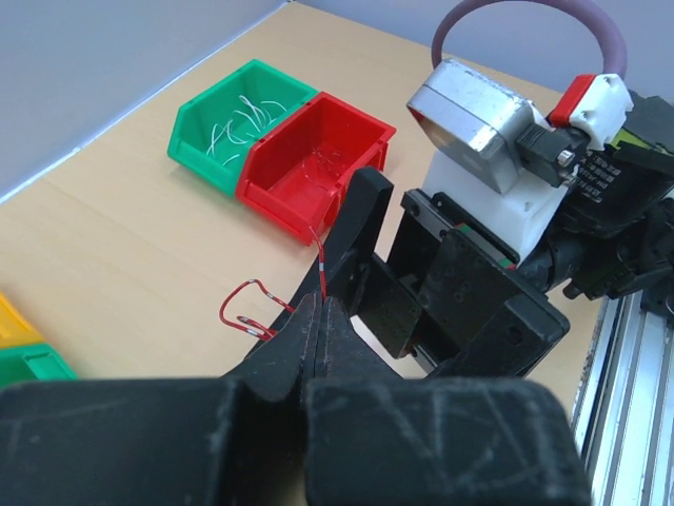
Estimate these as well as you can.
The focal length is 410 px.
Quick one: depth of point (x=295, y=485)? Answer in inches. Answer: approx. 3 in
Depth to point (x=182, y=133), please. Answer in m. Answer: approx. 0.53 m
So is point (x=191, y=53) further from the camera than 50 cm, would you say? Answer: yes
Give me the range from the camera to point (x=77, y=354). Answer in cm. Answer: approx. 42 cm
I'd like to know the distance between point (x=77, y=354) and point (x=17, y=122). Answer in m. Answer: approx. 0.31 m
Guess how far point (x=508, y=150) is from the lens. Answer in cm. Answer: approx. 14 cm
